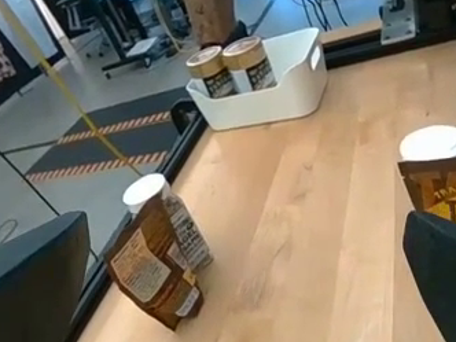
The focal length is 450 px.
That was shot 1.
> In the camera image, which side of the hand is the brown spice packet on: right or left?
left
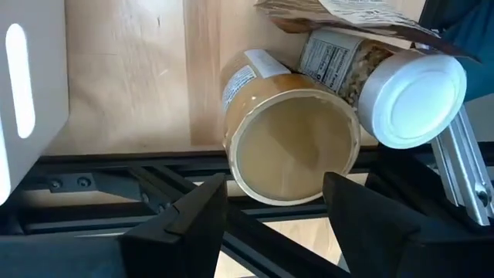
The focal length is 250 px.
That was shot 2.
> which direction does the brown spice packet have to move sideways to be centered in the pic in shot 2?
left
